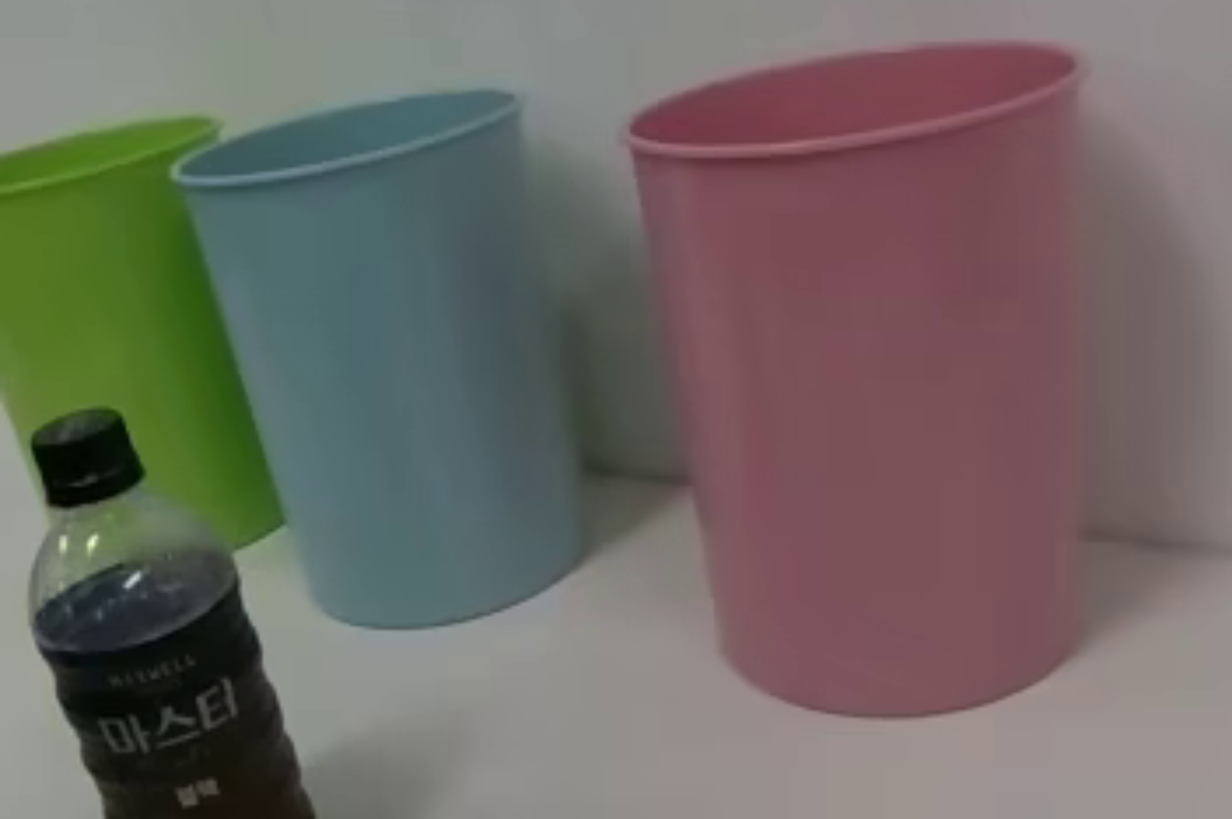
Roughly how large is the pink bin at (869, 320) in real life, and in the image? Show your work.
Actual size ≈ 26.5 cm
Opposite edges: (855, 57), (855, 712)
Apparent size = 712 - 57 = 655 px
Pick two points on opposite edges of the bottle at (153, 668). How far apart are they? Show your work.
Actual size ≈ 6.4 cm
Opposite edges: (59, 700), (252, 636)
Apparent size = sqrt((252 - 59)^2 + (700 - 636)^2) = 203 px
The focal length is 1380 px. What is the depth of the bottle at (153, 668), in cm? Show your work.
Distance = focal length * actual size / apparent size = 1380 * 6.4 / 203 = 43.5 cm
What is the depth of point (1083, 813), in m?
0.46
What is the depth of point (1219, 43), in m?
0.50
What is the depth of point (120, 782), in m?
0.45
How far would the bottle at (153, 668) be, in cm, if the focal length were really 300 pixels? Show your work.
Distance = focal length * actual size / apparent size = 300 * 6.4 / 203 = 9.5 cm
